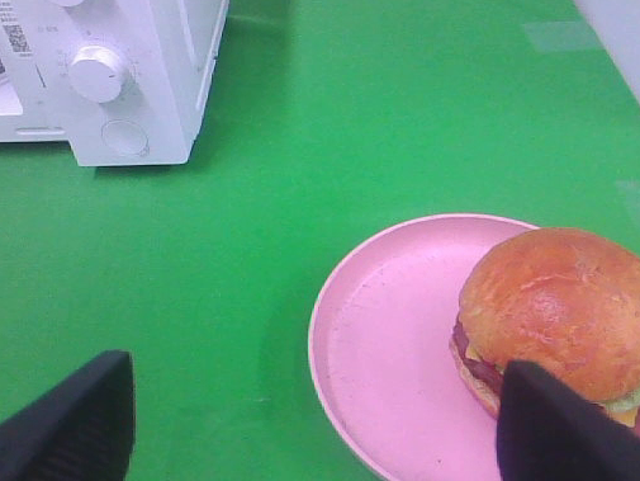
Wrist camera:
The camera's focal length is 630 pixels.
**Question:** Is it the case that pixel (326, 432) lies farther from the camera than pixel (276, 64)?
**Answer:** No

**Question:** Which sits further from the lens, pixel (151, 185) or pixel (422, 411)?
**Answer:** pixel (151, 185)

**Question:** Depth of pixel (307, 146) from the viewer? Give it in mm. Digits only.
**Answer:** 545

